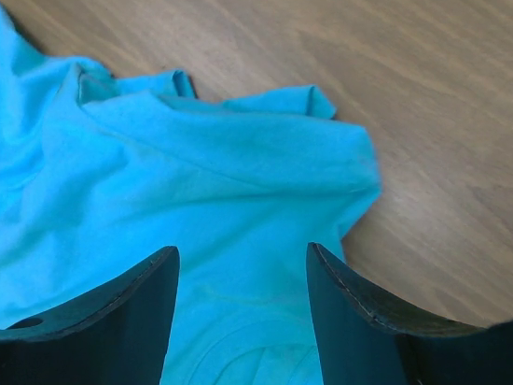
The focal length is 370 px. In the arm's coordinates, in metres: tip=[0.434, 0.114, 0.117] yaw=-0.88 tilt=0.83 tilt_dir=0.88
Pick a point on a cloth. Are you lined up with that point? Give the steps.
Cloth: pixel (88, 170)
Going straight down, the gripper lands at: (274, 227)
Offset right in the picture: about -0.112 m
Offset up in the picture: about 0.037 m
Picture right, in the arm's axes = (cos(yaw), sin(yaw)) = (cos(-0.88), sin(-0.88)) = (0.637, -0.771)
Picture up, in the arm's axes = (-sin(yaw), cos(yaw)) = (0.771, 0.637)
Move = offset right * picture right + offset up * picture up = -0.112 * (0.637, -0.771) + 0.037 * (0.771, 0.637) = (-0.043, 0.110) m
New position = tip + move = (0.434, 0.114) + (-0.043, 0.110) = (0.391, 0.224) m
Length of the move = sqrt((-0.043)^2 + 0.110^2) = 0.118 m
Lined up (within 0.02 m)? 0.118 >= 0.02, so no
